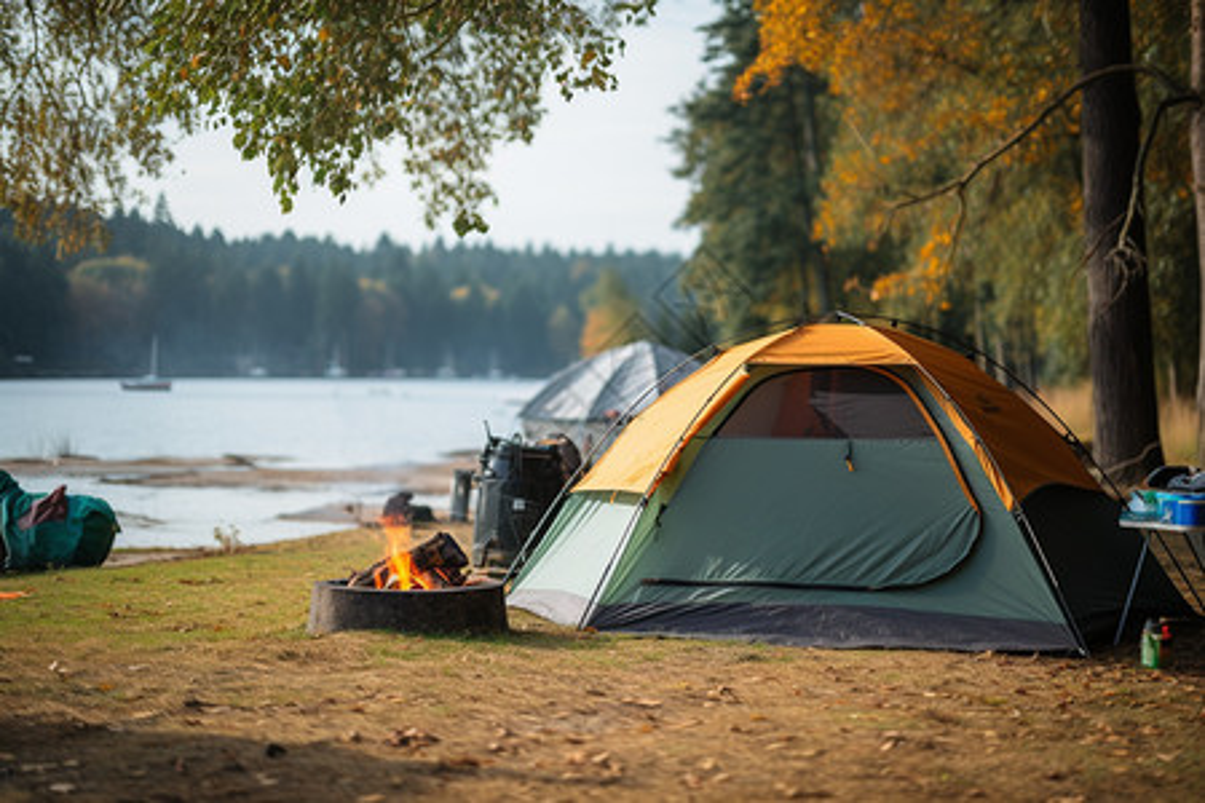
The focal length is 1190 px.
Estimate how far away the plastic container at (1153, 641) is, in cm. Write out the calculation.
Opposite edges: (1159, 618), (1152, 669)
Actual span ≈ 30.6 cm
Span in the image = √((1159 − 1152)² + (669 − 618)²) = 51 px
Distance from the camera = focal length × actual span / span in the image = 1190 × 30.6 / 51 = 714.0 cm
